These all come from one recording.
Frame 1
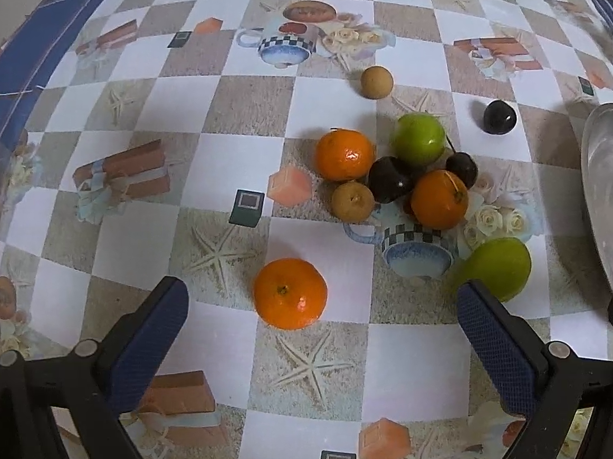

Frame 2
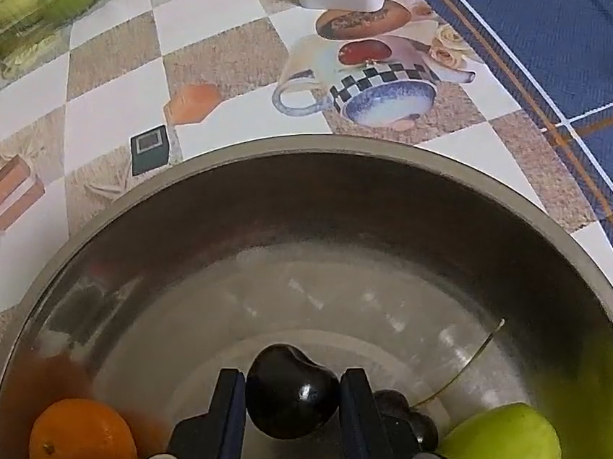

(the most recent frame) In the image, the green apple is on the right.
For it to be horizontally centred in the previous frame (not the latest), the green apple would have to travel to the left.
